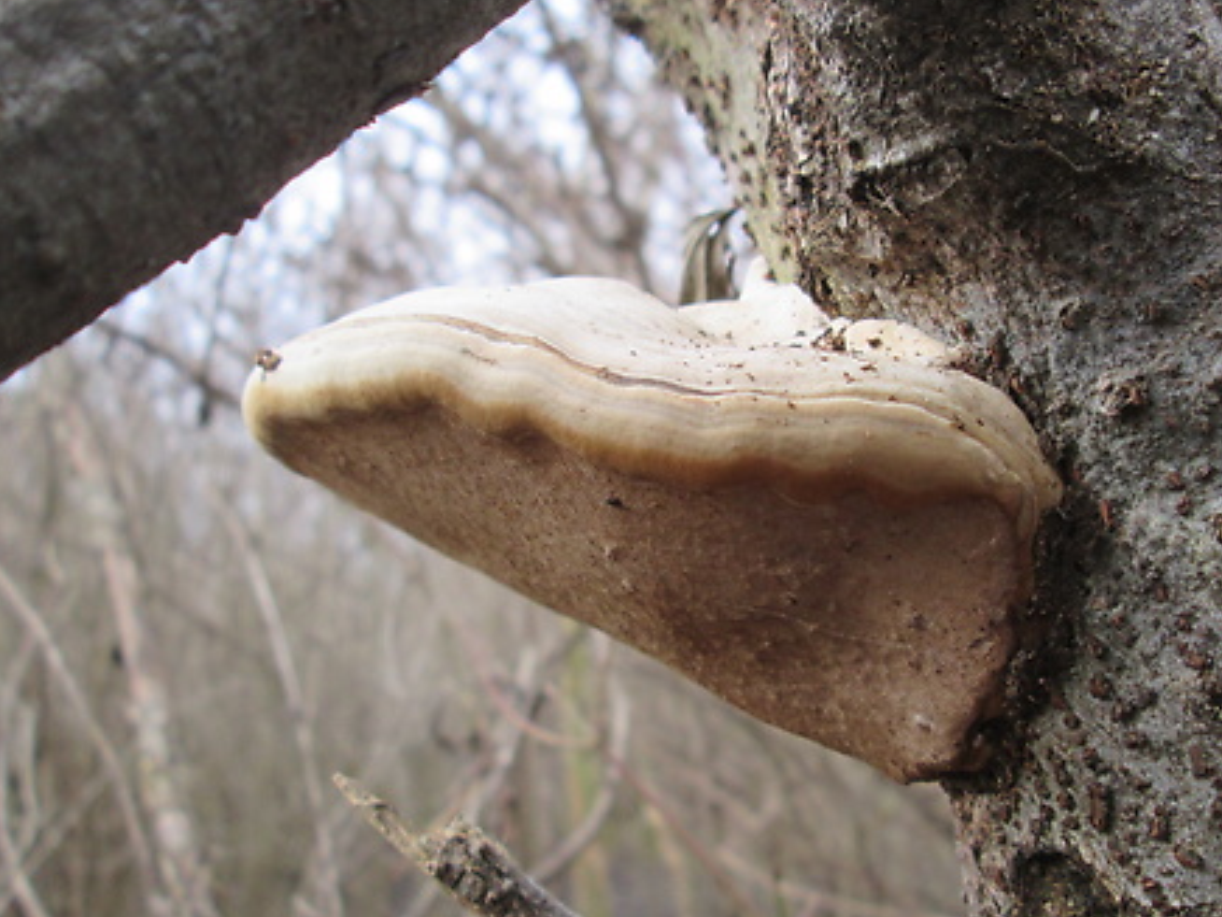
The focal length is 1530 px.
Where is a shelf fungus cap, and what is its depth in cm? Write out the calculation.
Pixel: (699, 492)
Endpoints: (267, 351), (1024, 604)
Apparent size = √((1024 − 267)² + (604 − 351)²) = 798 px
True size ≈ 10.0 cm
Distance = focal length × true size ÷ apparent size = 1530 × 10.0 ÷ 798 = 19.2 cm
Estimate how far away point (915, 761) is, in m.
0.206
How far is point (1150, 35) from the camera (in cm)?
19.3
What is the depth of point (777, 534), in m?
0.185
